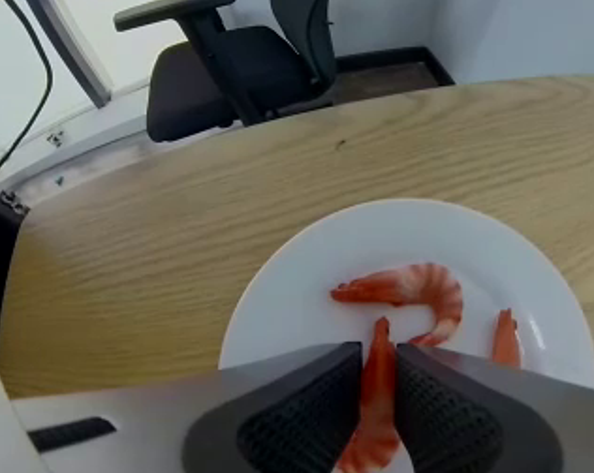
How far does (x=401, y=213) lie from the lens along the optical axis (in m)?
0.132

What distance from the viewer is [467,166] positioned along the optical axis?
0.147m

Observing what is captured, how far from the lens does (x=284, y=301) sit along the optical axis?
0.440 ft

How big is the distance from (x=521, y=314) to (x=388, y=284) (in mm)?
68

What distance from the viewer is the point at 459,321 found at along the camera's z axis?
115mm

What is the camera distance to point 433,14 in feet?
3.145

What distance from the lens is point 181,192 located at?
7.23 inches

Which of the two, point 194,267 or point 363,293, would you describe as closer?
point 363,293

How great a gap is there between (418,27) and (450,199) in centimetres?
138.2

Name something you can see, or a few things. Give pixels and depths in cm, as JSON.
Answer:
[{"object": "curled orange shrimp", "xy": [408, 288], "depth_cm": 12.1}, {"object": "white plate", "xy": [331, 276], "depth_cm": 13.5}, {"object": "wooden table", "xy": [160, 244], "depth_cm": 17.3}]

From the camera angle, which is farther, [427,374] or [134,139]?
[134,139]

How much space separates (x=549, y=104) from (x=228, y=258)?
25.6cm

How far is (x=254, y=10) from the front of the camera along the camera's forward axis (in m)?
0.969

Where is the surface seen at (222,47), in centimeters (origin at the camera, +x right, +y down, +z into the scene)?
(-18.1, -39.7, 55.8)

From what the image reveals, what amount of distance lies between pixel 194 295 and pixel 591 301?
0.218 meters

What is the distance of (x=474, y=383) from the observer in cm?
6.5

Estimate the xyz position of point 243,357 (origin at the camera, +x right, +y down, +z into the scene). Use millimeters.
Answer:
(-25, 54, 128)

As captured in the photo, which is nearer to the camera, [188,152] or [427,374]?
[427,374]
